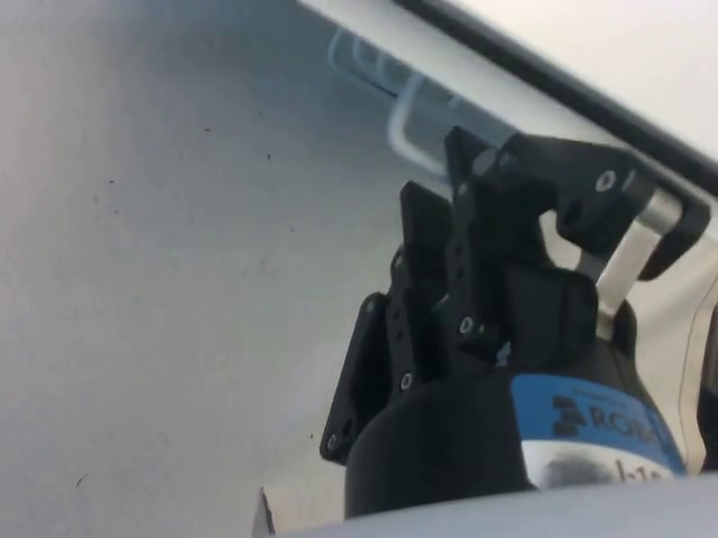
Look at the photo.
Measure the straight-line distance from the surface at <378, 232> to the spot @ <406, 117>. Measure in centimeters.
=> The distance separating the surface at <378, 232> and the spot @ <406, 117> is roughly 9.4 cm.
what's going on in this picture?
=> a black robotic hand with jointed fingers reaches up by a pale curved bar and a white edge with a dark strip, with a plain, speckled pale surface off to the left.
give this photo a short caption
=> black robot hand near a pale bar
So is the spot @ <406, 117> further from the camera than 26 cm, would you say?
=> yes
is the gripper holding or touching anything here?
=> maybe a pale curved bar, hard to tell
